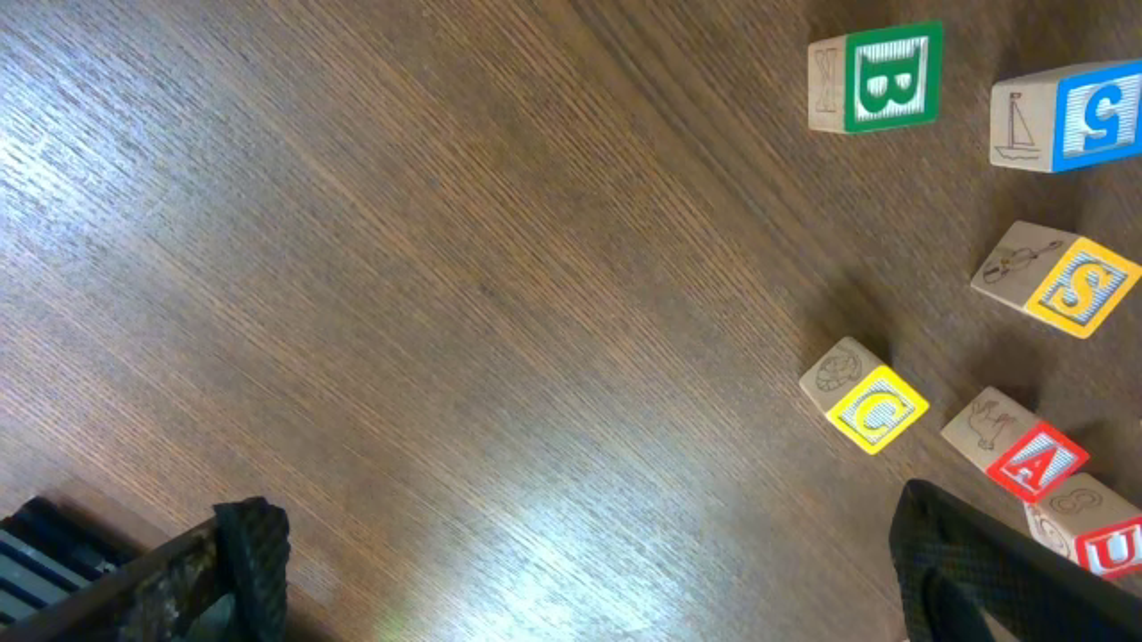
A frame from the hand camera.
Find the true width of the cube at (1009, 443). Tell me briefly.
I'd estimate 3.0 centimetres.
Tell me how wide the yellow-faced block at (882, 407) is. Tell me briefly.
Maybe 2.9 centimetres.
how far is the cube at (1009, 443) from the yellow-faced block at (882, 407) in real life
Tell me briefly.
They're about 5.8 centimetres apart.
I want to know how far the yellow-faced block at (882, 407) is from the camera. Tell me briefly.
It's 22.3 centimetres away.
